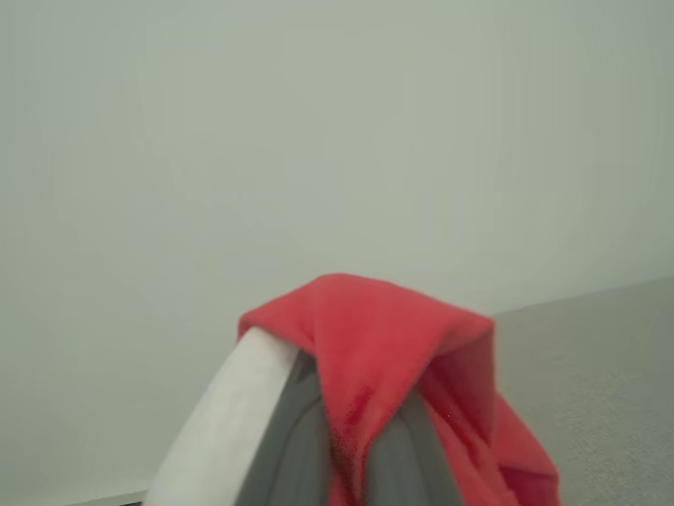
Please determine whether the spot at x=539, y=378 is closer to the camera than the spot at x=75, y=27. yes
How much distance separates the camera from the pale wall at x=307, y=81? ~66.4 centimetres
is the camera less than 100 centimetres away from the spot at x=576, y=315 yes
